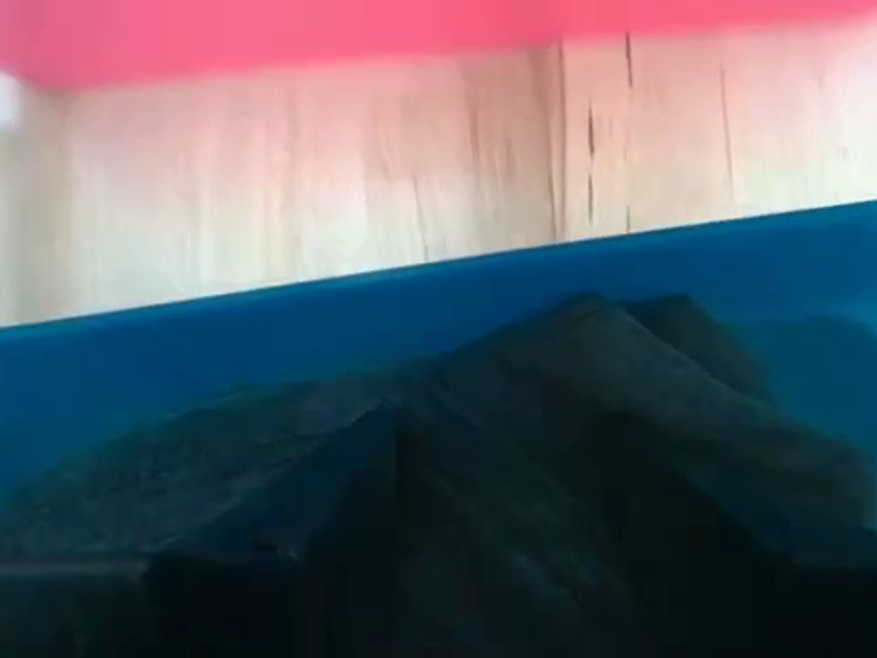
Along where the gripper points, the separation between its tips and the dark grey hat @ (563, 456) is 0.7in.
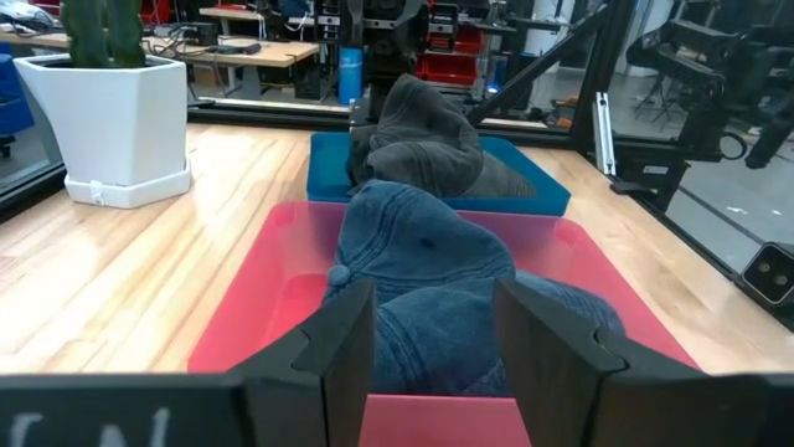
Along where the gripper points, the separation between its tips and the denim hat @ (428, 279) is 5.0in.
